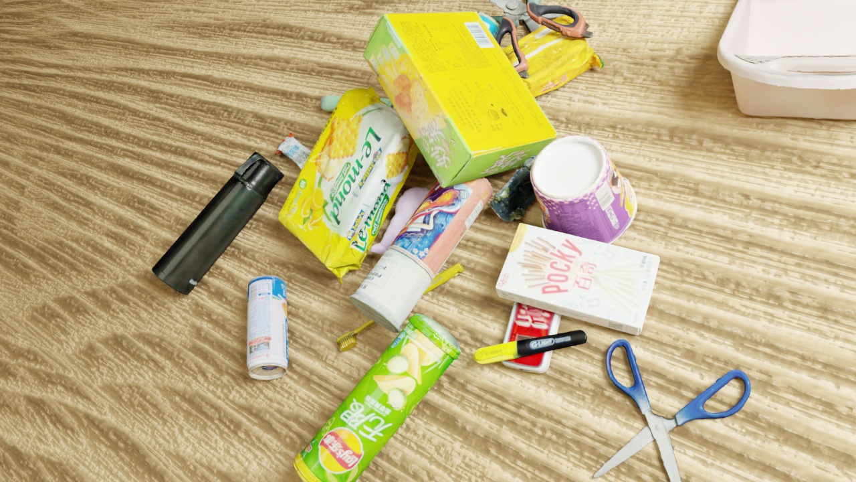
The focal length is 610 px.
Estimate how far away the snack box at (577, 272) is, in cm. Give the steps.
Opposite edges: (505, 257), (650, 296)
Real span across the line of sight ≈ 16.3 cm
Apparent span = √((650 − 505)² + (296 − 257)²) = 150 px
Distance from the camera = focal length × real span / apparent span = 610 × 16.3 / 150 = 66.3 cm
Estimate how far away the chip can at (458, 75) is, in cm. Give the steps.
Opposite edges: (429, 13), (500, 148)
Real span across the line of sight ≈ 21.6 cm
Apparent span = √((500 − 429)² + (148 − 13)²) = 153 px
Distance from the camera = focal length × real span / apparent span = 610 × 21.6 / 153 = 86.1 cm
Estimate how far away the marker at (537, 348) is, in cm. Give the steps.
Opposite edges: (474, 358), (586, 334)
Real span across the line of sight ≈ 12.1 cm
Apparent span = √((586 − 474)² + (358 − 334)²) = 115 px
Distance from the camera = focal length × real span / apparent span = 610 × 12.1 / 115 = 64.2 cm
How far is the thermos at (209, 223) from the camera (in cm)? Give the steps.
Opposite edges: (271, 163), (167, 284)
Real span across the line of sight ≈ 24.9 cm
Apparent span = √((271 − 167)² + (284 − 163)²) = 160 px
Distance from the camera = focal length × real span / apparent span = 610 × 24.9 / 160 = 94.9 cm
